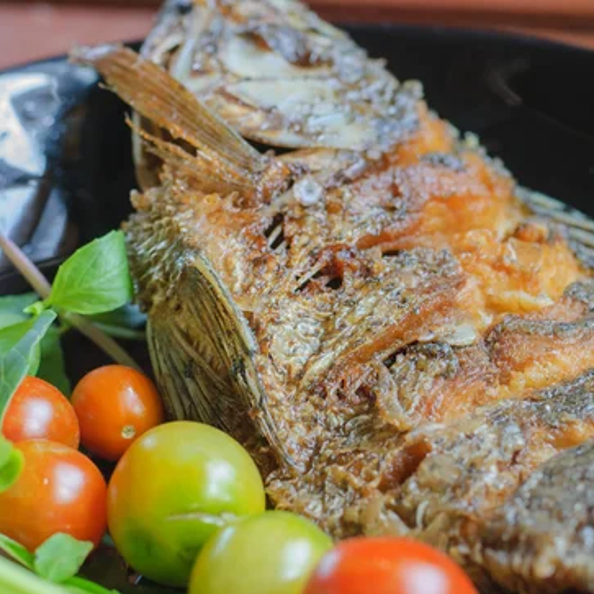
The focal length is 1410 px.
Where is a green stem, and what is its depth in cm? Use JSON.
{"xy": [28, 272], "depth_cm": 33.0}
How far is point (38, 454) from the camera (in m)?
0.269
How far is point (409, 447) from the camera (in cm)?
25.9
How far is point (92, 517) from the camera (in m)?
0.269
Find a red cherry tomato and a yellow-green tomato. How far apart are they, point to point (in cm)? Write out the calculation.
Red cherry tomato: pixel (49, 498), depth ≈ 26.4 cm
Yellow-green tomato: pixel (179, 496), depth ≈ 25.7 cm
Difference across the image ≈ 2.5 cm
Depth difference = 26.4 - 25.7 = 0.7 cm
Distance = √(difference across the image² + depth difference²) = √(2.5² + 0.7²) = 2.6 cm
